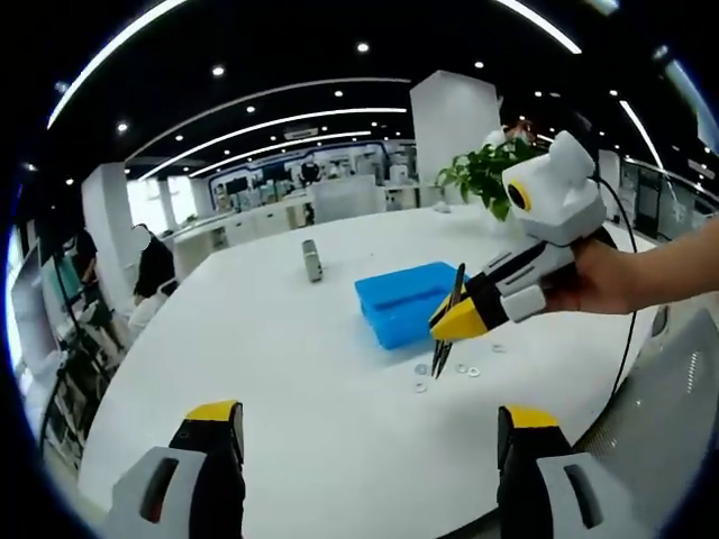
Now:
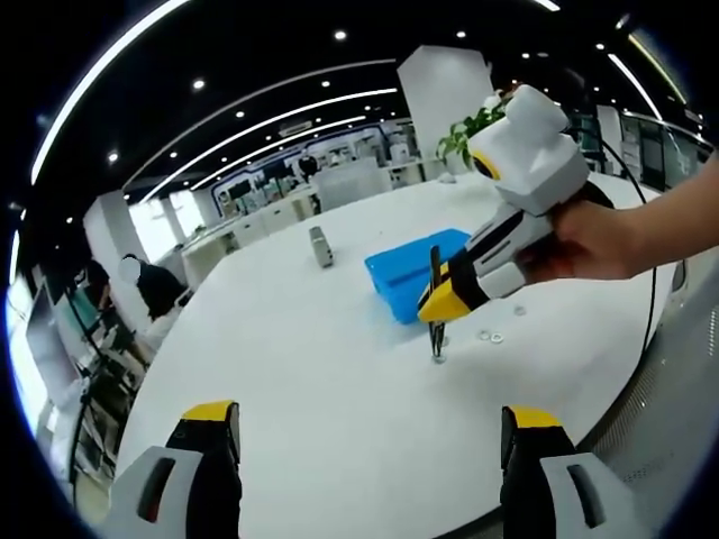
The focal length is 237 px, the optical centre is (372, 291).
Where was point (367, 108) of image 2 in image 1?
[374, 124]
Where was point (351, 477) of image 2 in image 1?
[330, 489]
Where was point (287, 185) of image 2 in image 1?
[283, 189]
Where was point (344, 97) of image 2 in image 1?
[353, 109]
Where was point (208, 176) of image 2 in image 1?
[208, 166]
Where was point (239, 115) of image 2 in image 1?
[250, 110]
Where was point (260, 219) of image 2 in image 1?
[252, 219]
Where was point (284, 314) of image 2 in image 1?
[271, 323]
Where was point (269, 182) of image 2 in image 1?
[266, 183]
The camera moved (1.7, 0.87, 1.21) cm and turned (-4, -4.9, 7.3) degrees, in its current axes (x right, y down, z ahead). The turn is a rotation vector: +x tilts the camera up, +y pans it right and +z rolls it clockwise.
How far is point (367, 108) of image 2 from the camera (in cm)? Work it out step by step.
Match in image 1: (374, 124)
Lens distortion: too large to triangulate
Depth ≈ 407.6 cm
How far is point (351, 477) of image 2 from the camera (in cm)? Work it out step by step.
Match in image 1: (330, 489)
Lens distortion: too large to triangulate
Depth ≈ 15.5 cm
